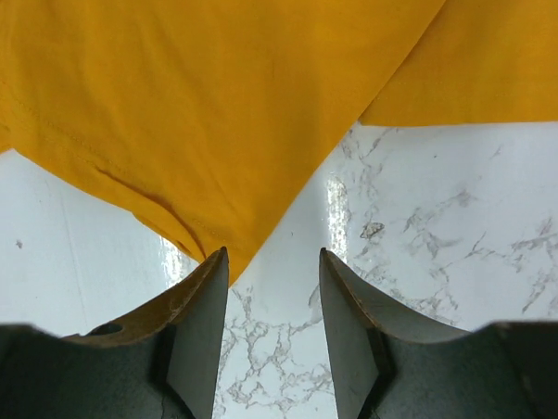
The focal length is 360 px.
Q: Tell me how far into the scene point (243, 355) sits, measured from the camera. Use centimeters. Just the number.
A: 20.3
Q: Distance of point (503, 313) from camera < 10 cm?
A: no
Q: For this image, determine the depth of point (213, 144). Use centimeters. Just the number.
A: 17.8
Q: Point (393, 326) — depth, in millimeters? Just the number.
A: 74
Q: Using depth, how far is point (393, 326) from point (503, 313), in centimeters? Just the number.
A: 16.4
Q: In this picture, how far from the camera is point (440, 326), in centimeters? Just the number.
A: 7.4
